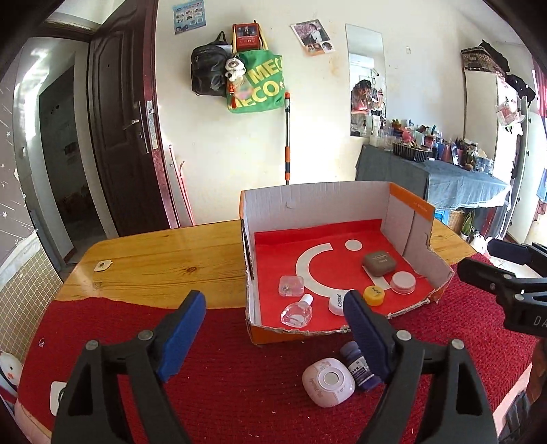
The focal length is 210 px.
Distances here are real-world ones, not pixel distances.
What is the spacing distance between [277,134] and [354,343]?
125.7 cm

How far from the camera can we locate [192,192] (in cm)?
134.7

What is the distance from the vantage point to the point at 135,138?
79.5 cm

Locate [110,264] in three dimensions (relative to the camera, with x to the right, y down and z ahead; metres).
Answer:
(-0.366, 0.087, 0.361)

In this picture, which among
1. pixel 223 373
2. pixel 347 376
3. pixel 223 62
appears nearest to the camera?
pixel 347 376

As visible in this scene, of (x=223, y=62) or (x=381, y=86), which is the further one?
(x=381, y=86)

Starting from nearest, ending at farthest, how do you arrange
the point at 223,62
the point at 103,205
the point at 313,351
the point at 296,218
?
1. the point at 313,351
2. the point at 296,218
3. the point at 223,62
4. the point at 103,205

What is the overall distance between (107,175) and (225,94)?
92.6 centimetres

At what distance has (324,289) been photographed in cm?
28.0

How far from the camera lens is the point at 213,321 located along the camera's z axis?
243 millimetres

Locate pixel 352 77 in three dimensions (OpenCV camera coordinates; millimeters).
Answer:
(523, -980, 1087)

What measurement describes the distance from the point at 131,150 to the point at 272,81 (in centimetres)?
81.7

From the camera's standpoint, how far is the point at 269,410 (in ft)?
0.46

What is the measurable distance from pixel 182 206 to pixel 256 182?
536 mm

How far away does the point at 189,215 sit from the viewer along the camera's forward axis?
54.53 inches

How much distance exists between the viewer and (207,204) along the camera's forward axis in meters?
1.40

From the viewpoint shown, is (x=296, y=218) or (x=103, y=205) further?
(x=103, y=205)

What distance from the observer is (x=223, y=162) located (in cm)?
128.4

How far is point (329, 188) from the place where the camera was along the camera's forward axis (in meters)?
0.36

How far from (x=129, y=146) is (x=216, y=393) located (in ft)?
3.67

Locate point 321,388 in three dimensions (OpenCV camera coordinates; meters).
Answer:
(0.043, 0.148, 0.140)

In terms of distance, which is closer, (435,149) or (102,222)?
(435,149)

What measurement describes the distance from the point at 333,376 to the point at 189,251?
34.2 centimetres
